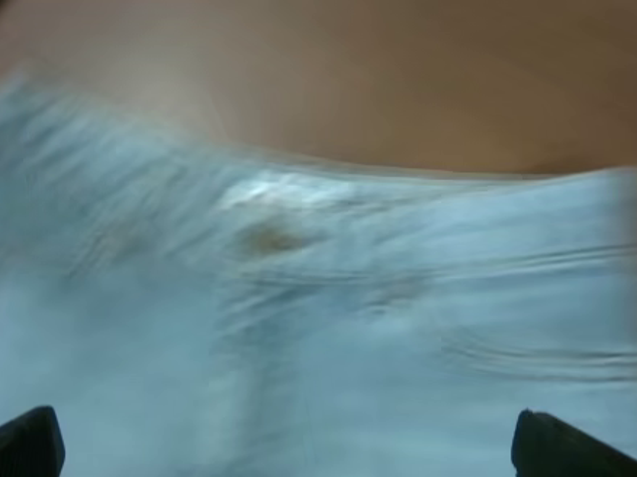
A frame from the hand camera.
> What left-right shift would put the TCP in line with the denim? Give it in m.
It's 0.006 meters left.
> Checking: how far is the denim from my camera right now? Give it in m.
About 0.255 meters from the camera.
